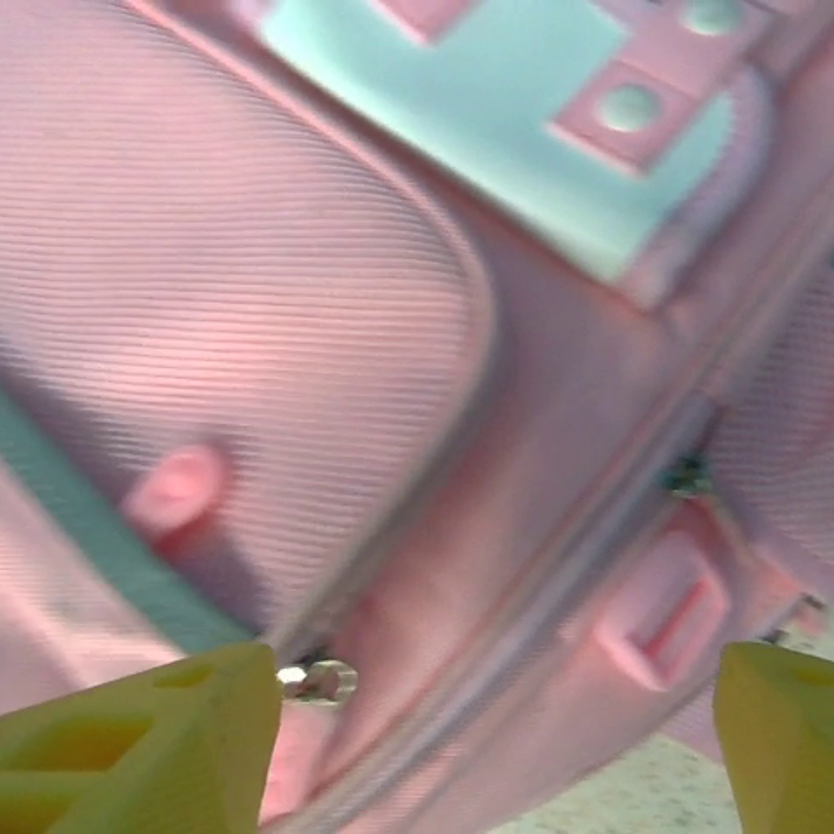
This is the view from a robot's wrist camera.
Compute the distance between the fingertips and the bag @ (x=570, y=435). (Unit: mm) 63 mm
